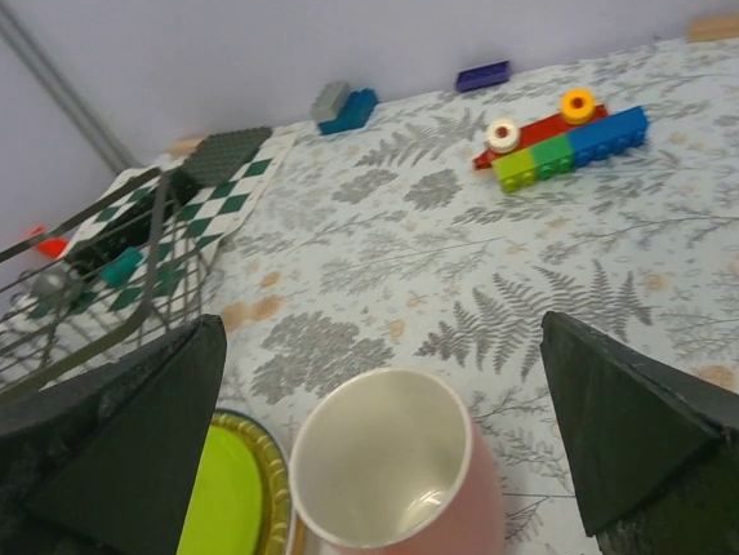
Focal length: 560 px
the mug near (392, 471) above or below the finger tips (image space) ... below
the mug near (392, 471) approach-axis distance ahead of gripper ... 2.3 cm
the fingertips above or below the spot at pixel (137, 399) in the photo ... above
